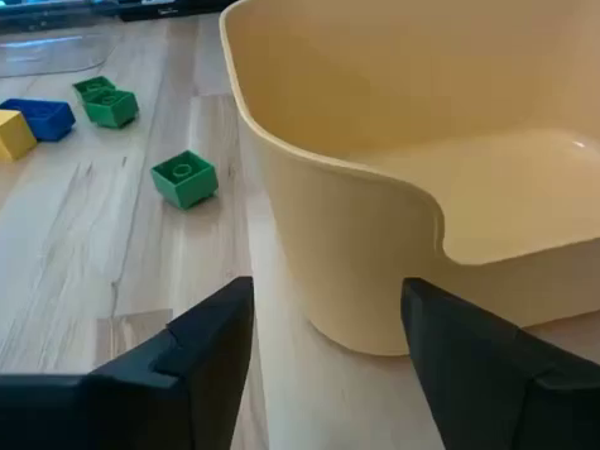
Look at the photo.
Prompt: If someone looked at this image through the back of the sheet, on which side of the blue block at (46, 114) would they see the green block at (183, 176), left or right?
Response: left

Prompt: With the camera turned upside down around its lens axis, which side of the green block at (183, 176) would the blue block at (46, 114) be on, right or left?
Response: right

